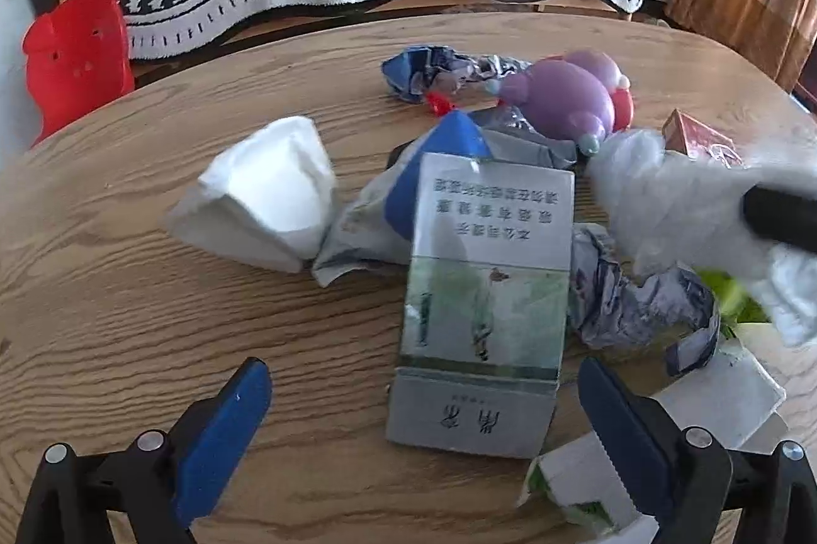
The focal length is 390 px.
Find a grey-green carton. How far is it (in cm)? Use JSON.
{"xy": [483, 297], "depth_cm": 12.7}
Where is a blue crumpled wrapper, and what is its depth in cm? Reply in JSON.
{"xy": [420, 70], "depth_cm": 23.4}
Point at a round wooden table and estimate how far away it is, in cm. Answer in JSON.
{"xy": [105, 322], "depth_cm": 15.8}
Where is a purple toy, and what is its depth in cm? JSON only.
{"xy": [564, 102], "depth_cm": 16.0}
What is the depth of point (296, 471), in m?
0.125
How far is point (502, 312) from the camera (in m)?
0.126
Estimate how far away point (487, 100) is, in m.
0.253
